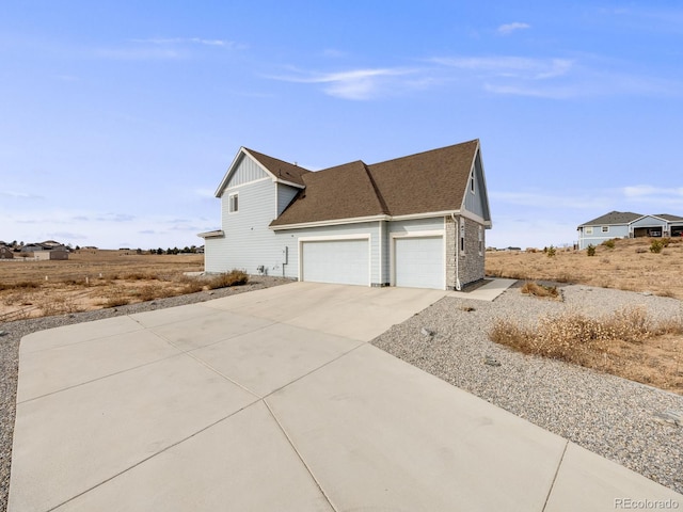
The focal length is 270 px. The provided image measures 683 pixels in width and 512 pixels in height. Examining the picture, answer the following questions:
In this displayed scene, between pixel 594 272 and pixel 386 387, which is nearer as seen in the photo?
pixel 386 387

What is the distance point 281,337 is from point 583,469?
5.01 metres

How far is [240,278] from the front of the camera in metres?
14.7

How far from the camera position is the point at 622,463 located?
8.12 ft

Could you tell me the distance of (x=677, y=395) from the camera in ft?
11.8

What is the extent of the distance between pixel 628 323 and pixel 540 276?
13.1 m

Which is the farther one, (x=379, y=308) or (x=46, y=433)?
(x=379, y=308)

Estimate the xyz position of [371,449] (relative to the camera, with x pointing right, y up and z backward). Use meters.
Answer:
(0.29, -1.88, -2.65)

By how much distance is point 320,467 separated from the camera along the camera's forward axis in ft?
7.97

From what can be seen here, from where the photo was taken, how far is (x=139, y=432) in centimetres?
297

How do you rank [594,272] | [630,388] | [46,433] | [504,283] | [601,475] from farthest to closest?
1. [594,272]
2. [504,283]
3. [630,388]
4. [46,433]
5. [601,475]

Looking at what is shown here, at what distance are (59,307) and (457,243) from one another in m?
15.2

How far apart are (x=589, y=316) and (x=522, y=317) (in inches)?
57.0

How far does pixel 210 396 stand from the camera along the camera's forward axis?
12.0ft

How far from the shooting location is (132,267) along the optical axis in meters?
35.3

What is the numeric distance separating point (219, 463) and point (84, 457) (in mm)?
1366

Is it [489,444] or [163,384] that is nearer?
[489,444]

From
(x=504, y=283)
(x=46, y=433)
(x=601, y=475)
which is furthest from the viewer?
(x=504, y=283)

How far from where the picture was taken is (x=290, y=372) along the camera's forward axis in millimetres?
4297

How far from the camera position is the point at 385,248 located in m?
12.7

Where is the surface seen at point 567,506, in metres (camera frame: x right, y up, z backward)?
(1.69, -1.88, -2.05)

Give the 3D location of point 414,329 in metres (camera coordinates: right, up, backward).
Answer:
(1.70, -1.70, -6.37)

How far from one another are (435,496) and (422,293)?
29.5 feet
